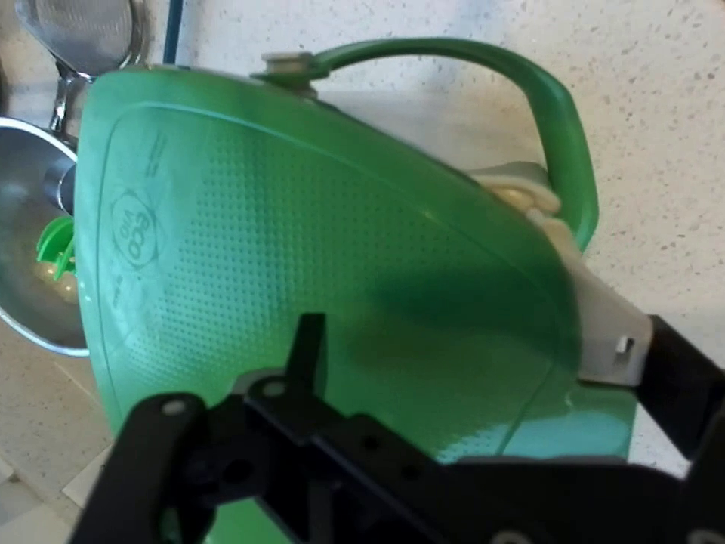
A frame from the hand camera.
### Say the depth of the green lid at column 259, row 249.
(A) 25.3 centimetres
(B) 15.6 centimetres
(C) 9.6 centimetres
(B)

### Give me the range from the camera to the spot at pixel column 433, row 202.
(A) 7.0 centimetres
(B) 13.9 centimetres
(B)

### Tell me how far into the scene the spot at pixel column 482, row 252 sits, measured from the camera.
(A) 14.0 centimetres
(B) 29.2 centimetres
(A)

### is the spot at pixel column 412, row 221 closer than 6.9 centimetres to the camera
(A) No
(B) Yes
(A)

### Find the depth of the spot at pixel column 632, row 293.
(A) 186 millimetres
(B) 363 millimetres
(B)

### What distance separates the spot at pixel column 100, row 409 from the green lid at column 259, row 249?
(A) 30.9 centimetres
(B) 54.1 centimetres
(B)

